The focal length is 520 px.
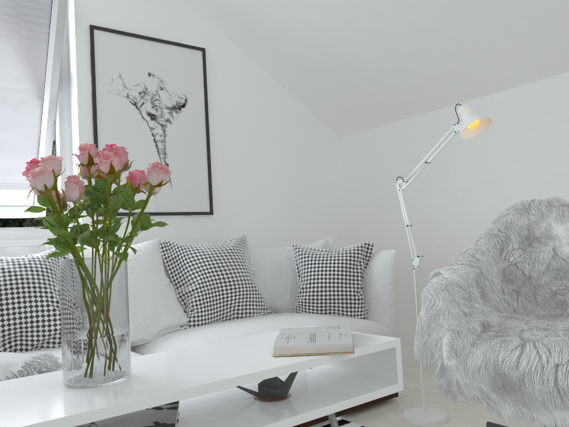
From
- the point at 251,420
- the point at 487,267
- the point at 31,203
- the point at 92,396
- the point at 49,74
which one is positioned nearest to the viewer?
the point at 92,396

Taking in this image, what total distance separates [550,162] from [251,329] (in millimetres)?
1777

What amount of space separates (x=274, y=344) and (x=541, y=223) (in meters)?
1.37

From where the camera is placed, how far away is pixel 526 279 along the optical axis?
2.13 meters

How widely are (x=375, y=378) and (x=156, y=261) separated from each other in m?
1.30

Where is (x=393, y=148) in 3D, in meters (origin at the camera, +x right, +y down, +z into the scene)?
(0.75, -0.45, 3.56)

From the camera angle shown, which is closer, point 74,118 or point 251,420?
point 251,420

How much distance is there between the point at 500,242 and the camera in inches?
86.6

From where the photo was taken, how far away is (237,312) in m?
2.61

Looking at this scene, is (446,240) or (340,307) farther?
(446,240)

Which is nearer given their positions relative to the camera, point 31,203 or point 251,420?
point 251,420

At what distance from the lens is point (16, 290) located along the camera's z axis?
2099 mm

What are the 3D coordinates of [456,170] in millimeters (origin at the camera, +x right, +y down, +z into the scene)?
(1053, -264, 3165)

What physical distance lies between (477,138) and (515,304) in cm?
128

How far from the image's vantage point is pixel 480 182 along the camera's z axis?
119 inches

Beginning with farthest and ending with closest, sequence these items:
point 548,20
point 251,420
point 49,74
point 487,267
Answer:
point 49,74 > point 548,20 > point 487,267 > point 251,420

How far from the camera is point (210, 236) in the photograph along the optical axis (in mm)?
3245

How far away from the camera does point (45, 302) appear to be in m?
2.13

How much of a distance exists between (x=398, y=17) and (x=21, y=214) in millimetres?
2433

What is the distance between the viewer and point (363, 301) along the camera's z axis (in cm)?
268

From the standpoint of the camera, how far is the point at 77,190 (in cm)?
118

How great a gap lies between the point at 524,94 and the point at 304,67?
4.43 feet

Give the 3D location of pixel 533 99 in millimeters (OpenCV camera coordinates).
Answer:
(1341, -614, 2779)
